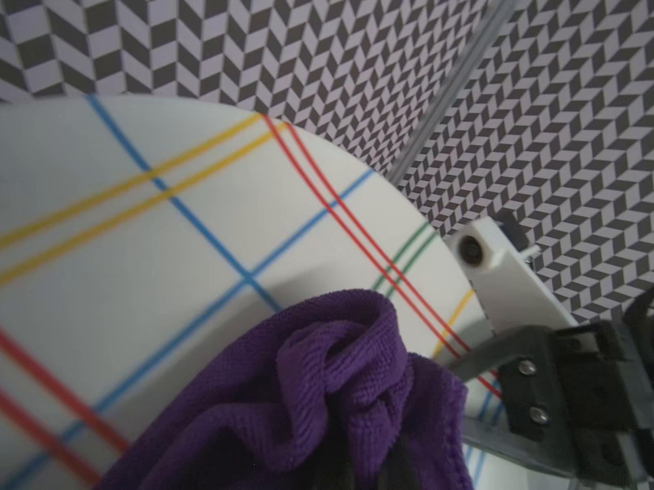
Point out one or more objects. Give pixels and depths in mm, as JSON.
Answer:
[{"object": "cloth", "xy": [313, 382], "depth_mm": 73}]

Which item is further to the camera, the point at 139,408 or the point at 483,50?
the point at 483,50

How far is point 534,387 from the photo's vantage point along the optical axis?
5.49 inches

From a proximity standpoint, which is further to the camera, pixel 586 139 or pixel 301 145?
pixel 586 139

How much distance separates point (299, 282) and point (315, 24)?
410mm

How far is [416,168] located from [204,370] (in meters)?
0.786

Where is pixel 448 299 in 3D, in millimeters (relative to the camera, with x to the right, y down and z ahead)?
(66, 28, 147)

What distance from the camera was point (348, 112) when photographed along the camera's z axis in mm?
551

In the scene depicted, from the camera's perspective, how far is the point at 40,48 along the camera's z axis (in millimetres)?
276

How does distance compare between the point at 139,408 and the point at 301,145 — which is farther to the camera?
the point at 301,145

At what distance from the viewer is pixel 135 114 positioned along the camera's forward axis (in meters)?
0.091

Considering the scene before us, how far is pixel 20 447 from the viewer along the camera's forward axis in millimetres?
65

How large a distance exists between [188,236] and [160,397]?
4.6 centimetres

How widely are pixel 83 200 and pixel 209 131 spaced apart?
44 mm

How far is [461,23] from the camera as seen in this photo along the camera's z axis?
0.534 m

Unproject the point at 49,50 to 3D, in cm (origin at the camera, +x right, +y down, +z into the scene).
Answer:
(-26.9, -17.6, 28.0)

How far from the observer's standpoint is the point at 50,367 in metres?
0.069

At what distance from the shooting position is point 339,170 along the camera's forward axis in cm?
13.0
